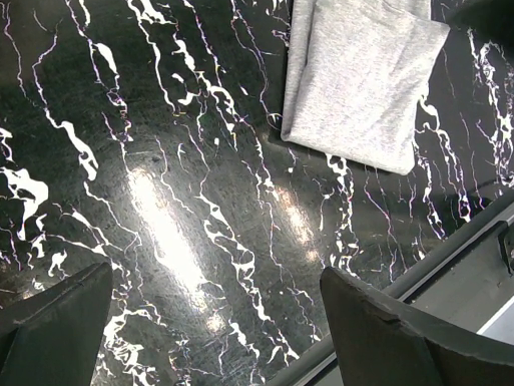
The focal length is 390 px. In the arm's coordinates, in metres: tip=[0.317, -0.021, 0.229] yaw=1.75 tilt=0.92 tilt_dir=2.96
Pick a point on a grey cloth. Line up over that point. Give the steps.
Grey cloth: at (366, 42)
Going straight down, the gripper lands at: (115, 241)
Offset right in the picture ≈ 0.266 m
Offset up in the picture ≈ 0.216 m
Picture right, in the arm's axes = (cos(yaw), sin(yaw)) = (cos(1.75), sin(1.75)) = (-0.178, 0.984)
Picture up, in the arm's axes = (-sin(yaw), cos(yaw)) = (-0.984, -0.178)
Move = offset right × picture right + offset up × picture up = 0.266 × (-0.178, 0.984) + 0.216 × (-0.984, -0.178) = (-0.260, 0.223) m
Target = tip + move = (0.317, -0.021) + (-0.260, 0.223) = (0.057, 0.202) m
Length of the move = √((-0.260)² + 0.223²) = 0.343 m
Lined up before moving (within 0.02 m)? 0.343 ≥ 0.02, so no
